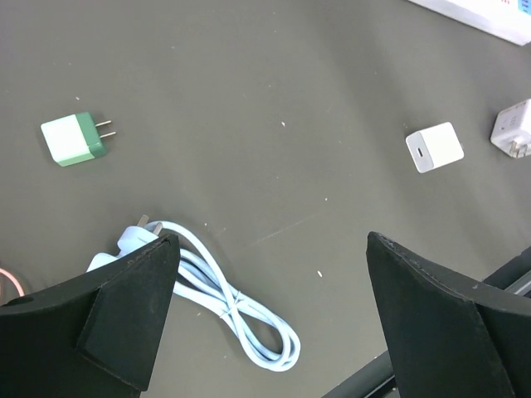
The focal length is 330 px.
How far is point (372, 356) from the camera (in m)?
0.376
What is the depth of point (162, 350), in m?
0.316
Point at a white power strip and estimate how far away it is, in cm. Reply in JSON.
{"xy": [504, 18], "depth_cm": 51.9}
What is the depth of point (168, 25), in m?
0.383
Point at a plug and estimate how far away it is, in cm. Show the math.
Location: (72, 138)
Endpoints: (73, 115), (87, 159)
Apparent size = sqrt((87 - 73)^2 + (159 - 115)^2) = 46 px
Physical size: about 4.4 cm
Distance = focal length * physical size / apparent size = 330 * 4.4 / 46 = 31.6 cm
